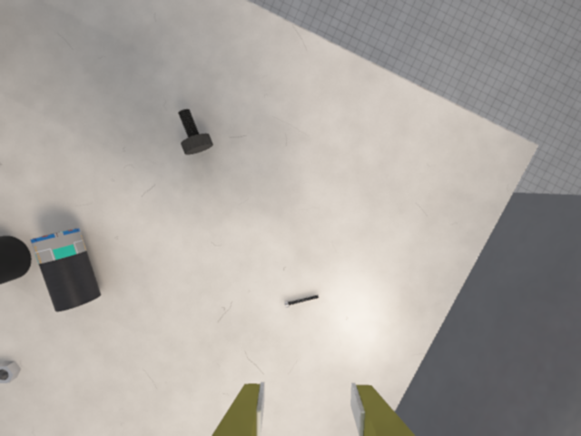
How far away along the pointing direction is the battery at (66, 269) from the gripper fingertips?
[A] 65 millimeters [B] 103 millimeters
[B] 103 millimeters
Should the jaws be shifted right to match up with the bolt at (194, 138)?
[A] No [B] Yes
[A] No
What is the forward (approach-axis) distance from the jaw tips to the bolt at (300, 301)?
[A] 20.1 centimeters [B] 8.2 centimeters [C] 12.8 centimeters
[C] 12.8 centimeters
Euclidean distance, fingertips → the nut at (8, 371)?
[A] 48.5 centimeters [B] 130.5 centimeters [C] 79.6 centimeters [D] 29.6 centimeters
[D] 29.6 centimeters
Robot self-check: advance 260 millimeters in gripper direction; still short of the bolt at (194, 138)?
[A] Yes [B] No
[B] No
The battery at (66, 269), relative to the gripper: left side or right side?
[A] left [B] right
[A] left
